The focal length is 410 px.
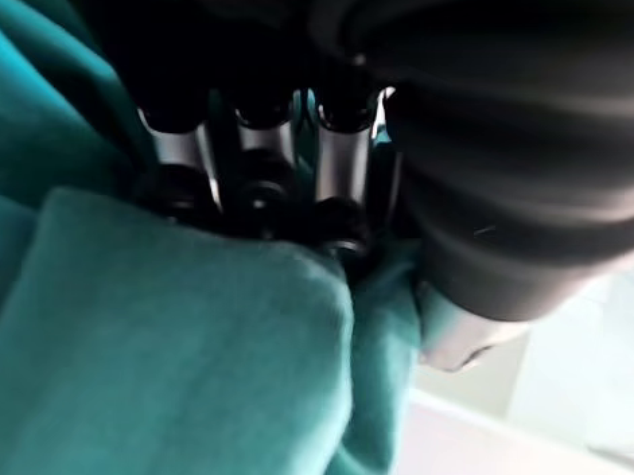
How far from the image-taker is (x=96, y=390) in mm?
75

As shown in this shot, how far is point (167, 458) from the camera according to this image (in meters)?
0.074

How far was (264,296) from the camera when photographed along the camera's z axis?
0.089 meters

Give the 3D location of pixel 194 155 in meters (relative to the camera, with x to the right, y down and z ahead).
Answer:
(-0.030, -0.020, 0.099)

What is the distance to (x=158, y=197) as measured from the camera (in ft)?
0.312

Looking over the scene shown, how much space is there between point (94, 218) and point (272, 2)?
0.182 ft

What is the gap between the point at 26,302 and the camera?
0.078 meters

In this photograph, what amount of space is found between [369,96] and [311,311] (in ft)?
0.158

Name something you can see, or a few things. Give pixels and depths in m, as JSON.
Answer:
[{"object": "teal cloth", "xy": [120, 394], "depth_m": 0.076}]

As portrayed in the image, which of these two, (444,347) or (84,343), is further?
(444,347)

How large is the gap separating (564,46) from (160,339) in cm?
8.1

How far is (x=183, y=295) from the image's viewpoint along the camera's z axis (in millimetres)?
86

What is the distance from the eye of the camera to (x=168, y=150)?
98mm

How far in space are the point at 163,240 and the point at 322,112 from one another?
0.045 meters

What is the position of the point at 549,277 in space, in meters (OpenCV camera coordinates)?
(0.043, 0.008, 0.079)

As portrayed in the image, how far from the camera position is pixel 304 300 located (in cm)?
8.8
